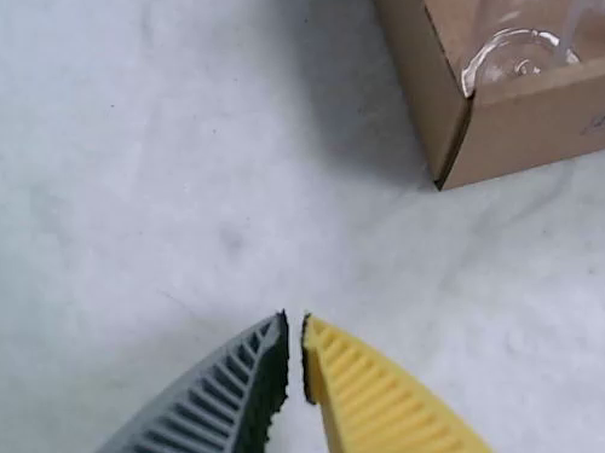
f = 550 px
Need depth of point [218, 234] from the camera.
18.5 cm.

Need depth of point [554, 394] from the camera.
15.9 cm.

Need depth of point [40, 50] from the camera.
21.3 cm.

